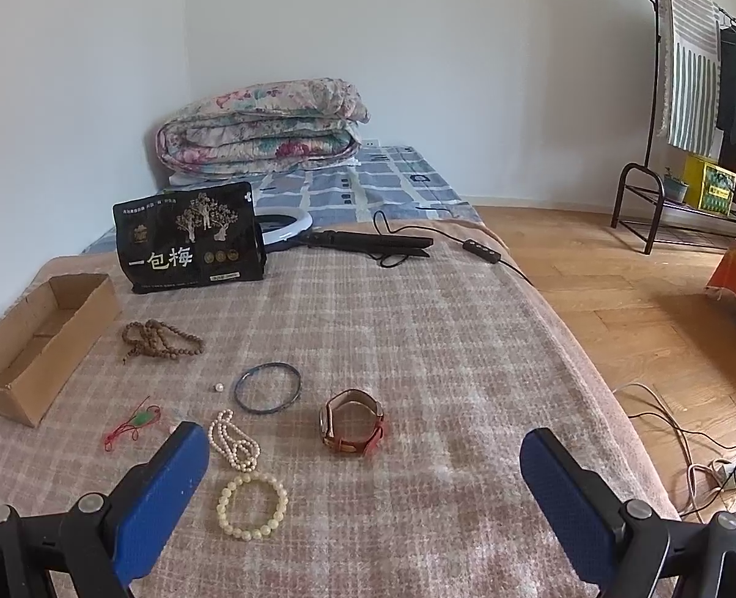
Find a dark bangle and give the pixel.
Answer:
(268, 387)

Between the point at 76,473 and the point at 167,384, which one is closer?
the point at 76,473

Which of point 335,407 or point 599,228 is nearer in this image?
point 335,407

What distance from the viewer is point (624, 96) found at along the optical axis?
150.8 cm

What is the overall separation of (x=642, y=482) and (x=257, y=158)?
4.337 ft

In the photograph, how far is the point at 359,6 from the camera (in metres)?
1.309

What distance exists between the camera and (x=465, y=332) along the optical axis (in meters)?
0.432

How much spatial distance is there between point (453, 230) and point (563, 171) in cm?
150.1

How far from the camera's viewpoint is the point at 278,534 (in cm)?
23.3

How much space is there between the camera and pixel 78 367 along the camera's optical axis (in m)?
0.383

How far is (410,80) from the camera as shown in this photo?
1513 mm

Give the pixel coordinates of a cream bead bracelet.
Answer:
[253,505]

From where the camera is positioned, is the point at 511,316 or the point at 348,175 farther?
the point at 348,175

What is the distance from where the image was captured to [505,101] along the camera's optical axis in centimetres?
157.3

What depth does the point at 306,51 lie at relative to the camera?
1406 mm

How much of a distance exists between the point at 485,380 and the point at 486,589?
0.214 m

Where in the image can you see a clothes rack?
[713, 92]

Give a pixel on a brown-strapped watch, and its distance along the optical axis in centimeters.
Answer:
(351, 422), 33.0 centimeters

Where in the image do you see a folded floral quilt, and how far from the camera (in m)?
(260,126), 1.157 m

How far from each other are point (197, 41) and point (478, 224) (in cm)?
155.9

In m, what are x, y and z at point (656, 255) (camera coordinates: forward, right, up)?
(1.424, 1.402, 0.230)

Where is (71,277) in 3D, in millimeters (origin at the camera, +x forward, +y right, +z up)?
(472, -482, 42)

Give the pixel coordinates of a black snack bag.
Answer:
[189, 239]
